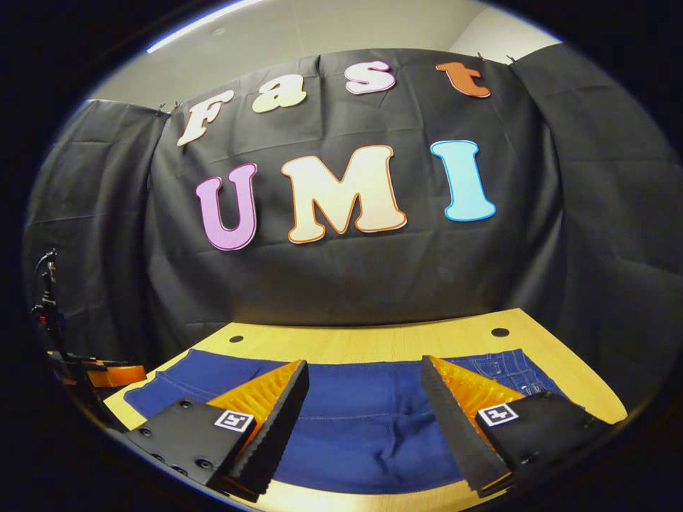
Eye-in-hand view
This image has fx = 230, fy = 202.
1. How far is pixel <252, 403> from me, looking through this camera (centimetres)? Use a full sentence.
From the viewpoint of this photo, pixel <252, 403> is 8.7 centimetres away.
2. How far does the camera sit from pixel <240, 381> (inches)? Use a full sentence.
From the lens, pixel <240, 381> is about 16.7 inches away.
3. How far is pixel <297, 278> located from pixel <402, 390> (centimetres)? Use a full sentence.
The segment joining pixel <297, 278> and pixel <402, 390> has a length of 50.4 centimetres.
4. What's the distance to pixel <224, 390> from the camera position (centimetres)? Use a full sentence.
In this image, the depth of pixel <224, 390> is roughly 38.2 centimetres.
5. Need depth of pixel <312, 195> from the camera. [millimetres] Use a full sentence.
Relative to the camera, pixel <312, 195> sits at a depth of 703 millimetres.
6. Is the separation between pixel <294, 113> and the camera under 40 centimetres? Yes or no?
no
